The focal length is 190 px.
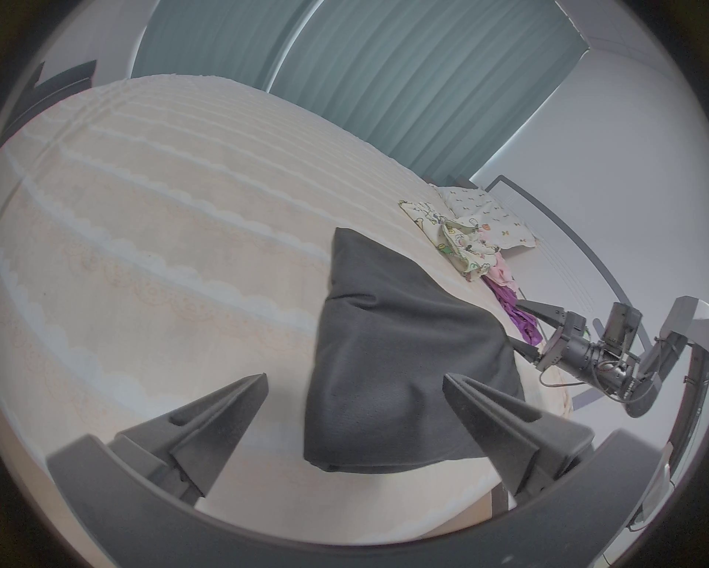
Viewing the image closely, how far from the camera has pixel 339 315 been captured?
151mm

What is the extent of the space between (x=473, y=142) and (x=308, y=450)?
1991 mm

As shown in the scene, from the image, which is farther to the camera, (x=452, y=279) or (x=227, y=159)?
(x=452, y=279)

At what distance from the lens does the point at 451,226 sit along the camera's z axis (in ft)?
1.433

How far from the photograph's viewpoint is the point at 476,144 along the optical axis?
3.974 ft

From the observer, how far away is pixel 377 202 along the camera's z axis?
0.368 meters

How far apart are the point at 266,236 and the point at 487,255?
0.465 meters

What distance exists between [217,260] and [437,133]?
175.8cm

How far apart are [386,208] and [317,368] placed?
1.127 ft

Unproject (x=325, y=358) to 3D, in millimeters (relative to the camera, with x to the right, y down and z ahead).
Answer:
(-18, 50, 124)

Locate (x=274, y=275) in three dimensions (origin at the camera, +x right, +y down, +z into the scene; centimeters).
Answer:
(-6.1, -0.7, 14.3)

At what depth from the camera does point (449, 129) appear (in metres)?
1.149

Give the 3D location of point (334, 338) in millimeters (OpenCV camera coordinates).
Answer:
(-13, 40, 136)

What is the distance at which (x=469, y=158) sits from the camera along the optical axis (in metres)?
1.326

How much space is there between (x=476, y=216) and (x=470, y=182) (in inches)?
28.28

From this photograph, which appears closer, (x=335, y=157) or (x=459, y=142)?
(x=335, y=157)

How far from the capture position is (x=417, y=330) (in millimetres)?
187

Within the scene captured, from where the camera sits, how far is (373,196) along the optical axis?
37.8 cm

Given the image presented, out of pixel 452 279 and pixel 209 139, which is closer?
pixel 209 139

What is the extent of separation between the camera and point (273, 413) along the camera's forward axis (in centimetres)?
8.7

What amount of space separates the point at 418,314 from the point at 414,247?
6.60 inches

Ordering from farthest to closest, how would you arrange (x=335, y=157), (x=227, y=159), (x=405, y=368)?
(x=335, y=157)
(x=227, y=159)
(x=405, y=368)

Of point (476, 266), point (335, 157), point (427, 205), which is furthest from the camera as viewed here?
point (427, 205)
